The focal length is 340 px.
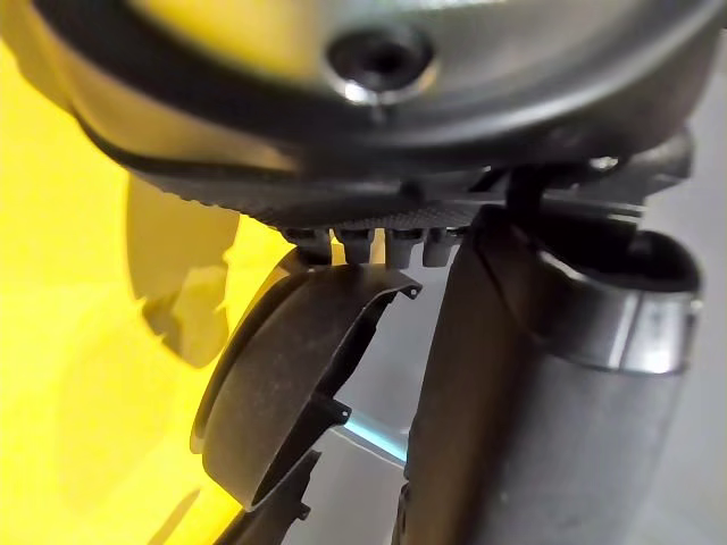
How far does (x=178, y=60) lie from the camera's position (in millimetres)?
42

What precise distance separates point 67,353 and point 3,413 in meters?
0.018

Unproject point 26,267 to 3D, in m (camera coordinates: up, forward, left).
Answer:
(0.005, 0.071, 0.075)

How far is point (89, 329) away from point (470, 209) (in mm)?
103

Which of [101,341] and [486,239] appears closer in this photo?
[486,239]

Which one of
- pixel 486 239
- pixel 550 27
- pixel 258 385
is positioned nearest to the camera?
pixel 550 27

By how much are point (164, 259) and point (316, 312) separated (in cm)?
5.7

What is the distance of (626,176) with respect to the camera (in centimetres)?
5.6

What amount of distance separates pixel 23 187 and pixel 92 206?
0.046ft

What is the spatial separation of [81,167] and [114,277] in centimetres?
3.0

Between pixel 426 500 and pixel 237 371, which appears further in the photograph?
pixel 237 371

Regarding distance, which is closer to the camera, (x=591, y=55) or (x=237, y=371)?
(x=591, y=55)

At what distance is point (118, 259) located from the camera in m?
0.090

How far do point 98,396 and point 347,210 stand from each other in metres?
0.097

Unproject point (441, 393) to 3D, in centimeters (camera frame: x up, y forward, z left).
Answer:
(-2.2, 7.3, -1.4)

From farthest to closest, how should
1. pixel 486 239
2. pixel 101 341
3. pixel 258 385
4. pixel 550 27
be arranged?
pixel 258 385
pixel 101 341
pixel 486 239
pixel 550 27

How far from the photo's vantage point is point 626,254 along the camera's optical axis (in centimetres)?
5.4

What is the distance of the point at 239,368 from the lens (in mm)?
141

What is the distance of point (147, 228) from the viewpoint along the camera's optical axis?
94 mm

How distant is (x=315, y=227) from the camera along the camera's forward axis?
95 millimetres

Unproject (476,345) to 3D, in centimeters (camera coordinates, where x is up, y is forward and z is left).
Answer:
(-1.0, 6.2, -1.8)

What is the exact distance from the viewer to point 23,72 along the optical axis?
0.057 m

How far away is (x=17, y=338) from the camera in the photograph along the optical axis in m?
0.075
